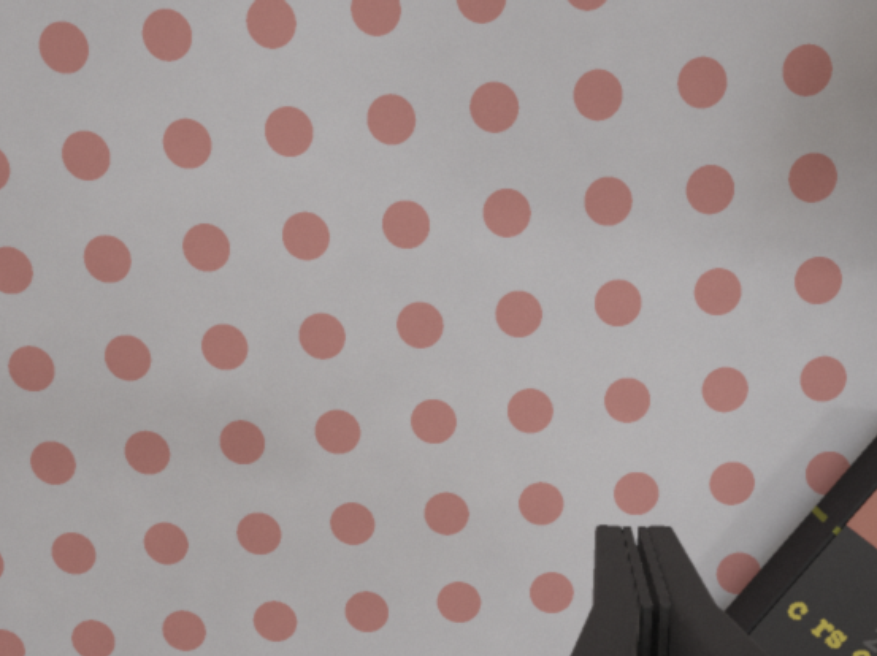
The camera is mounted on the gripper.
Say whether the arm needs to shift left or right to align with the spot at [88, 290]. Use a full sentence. To bring the tool in line with the spot at [88, 290], nudge it left.
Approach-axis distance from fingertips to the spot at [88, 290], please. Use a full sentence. The axial distance from the jaws to the spot at [88, 290] is 7.5 centimetres.
